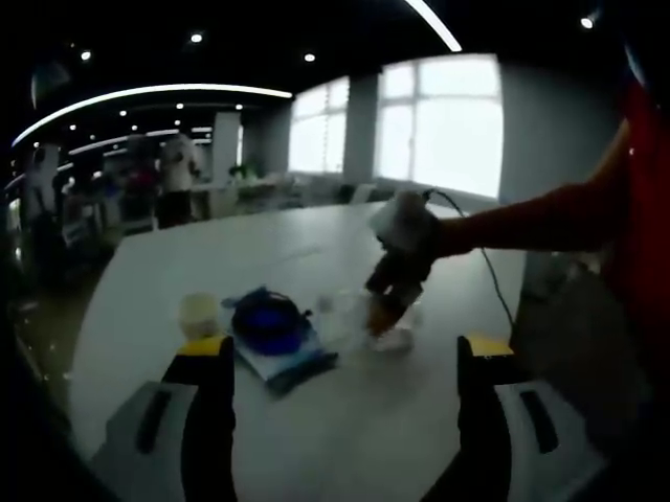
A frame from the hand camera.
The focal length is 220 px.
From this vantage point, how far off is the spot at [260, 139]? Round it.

520 centimetres.

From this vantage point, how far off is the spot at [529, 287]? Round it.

171 centimetres.

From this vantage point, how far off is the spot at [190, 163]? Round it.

203 centimetres.

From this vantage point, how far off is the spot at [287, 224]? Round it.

96 centimetres.

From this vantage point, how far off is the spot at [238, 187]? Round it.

293 centimetres.

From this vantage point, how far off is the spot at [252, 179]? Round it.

333 centimetres.

